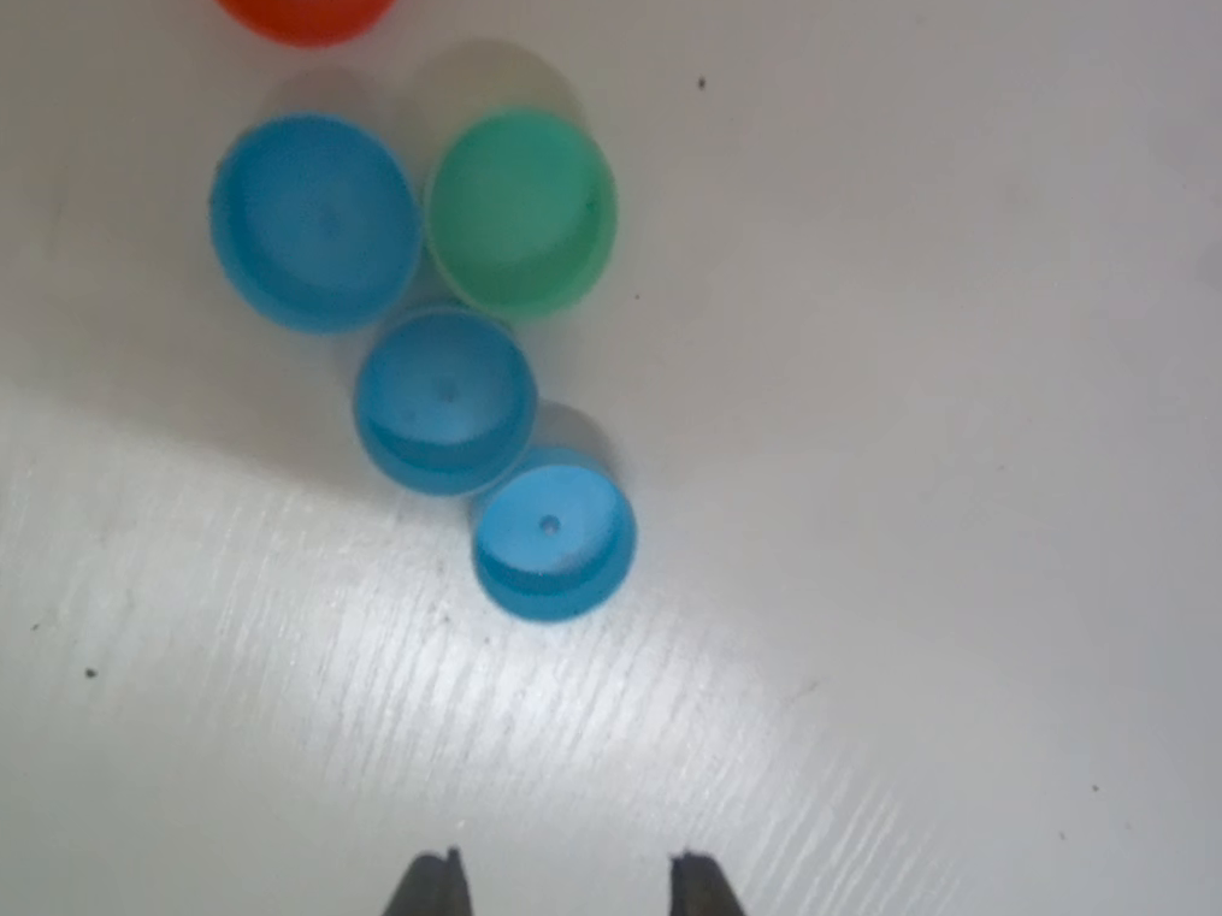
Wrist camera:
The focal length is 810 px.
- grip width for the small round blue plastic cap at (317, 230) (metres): 0.026
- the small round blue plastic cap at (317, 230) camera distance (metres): 0.108
